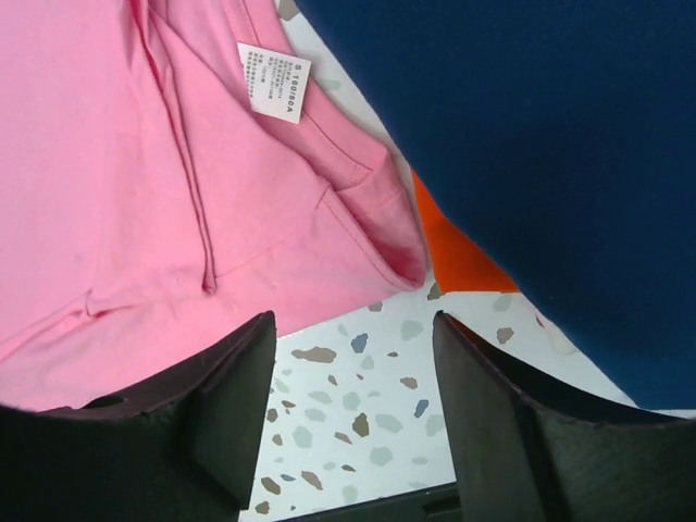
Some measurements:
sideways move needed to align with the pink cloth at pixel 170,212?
left by 11.7 centimeters

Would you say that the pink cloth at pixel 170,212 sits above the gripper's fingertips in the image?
yes

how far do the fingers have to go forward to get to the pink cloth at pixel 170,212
~11.7 centimeters

